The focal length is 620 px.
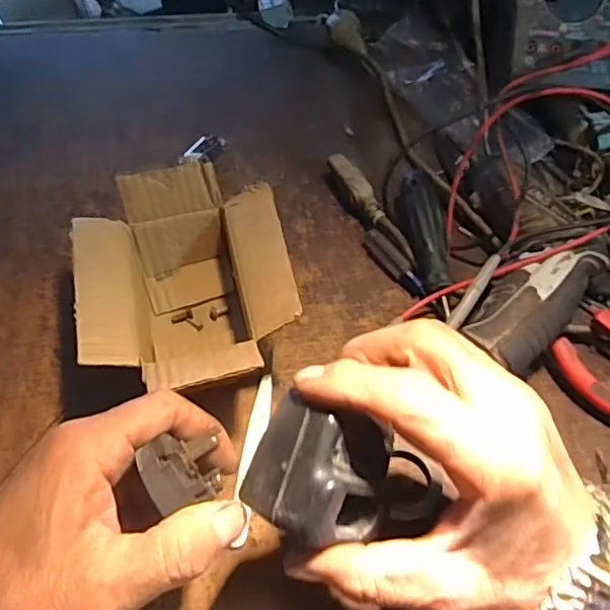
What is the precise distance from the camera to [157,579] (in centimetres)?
22.7

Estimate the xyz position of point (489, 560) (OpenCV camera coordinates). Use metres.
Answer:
(0.068, 0.094, 0.228)

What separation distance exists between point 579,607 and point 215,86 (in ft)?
1.53

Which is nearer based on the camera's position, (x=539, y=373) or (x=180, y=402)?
(x=180, y=402)

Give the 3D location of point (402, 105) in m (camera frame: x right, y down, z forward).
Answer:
(0.084, -0.171, 0.531)

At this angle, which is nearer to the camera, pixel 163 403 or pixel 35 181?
pixel 163 403

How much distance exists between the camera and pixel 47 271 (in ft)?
1.41

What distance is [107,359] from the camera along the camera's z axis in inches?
13.10

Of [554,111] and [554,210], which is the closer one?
[554,210]

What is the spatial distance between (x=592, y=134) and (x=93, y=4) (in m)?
1.68

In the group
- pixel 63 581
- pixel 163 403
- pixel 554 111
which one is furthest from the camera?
pixel 554 111

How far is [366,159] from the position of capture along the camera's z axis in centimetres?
49.8

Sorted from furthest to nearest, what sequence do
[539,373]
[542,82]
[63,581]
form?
[542,82], [539,373], [63,581]

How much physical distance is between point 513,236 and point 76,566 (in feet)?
1.05

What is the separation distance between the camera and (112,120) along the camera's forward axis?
51.7cm

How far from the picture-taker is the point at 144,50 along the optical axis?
572 mm

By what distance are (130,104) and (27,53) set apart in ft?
0.42

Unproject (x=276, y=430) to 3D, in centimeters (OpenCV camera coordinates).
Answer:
(-1.1, 5.0, 24.5)

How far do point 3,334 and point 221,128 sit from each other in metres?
0.24

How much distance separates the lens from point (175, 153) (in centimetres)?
49.6

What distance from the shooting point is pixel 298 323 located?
0.41 meters

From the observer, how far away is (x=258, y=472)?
9.65 inches

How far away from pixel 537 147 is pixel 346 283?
0.684 feet
